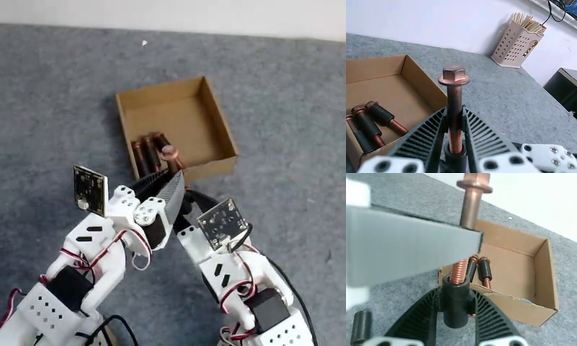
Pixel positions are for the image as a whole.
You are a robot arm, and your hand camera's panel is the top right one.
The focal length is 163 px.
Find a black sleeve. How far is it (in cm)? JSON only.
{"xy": [454, 158], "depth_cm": 12.6}
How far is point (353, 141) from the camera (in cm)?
18.0
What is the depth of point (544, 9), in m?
0.637
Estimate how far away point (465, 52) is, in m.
0.599
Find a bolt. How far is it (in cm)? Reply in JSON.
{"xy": [454, 97], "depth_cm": 11.4}
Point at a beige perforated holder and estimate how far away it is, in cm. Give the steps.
Position in the image: (519, 45)
Edge pixels: (505, 66), (526, 30)
Apparent size = sqrt((526 - 505)^2 + (66 - 30)^2) = 42 px
Physical size: about 15.1 cm
Depth = focal length * physical size / apparent size = 163 * 15.1 / 42 = 58.6 cm
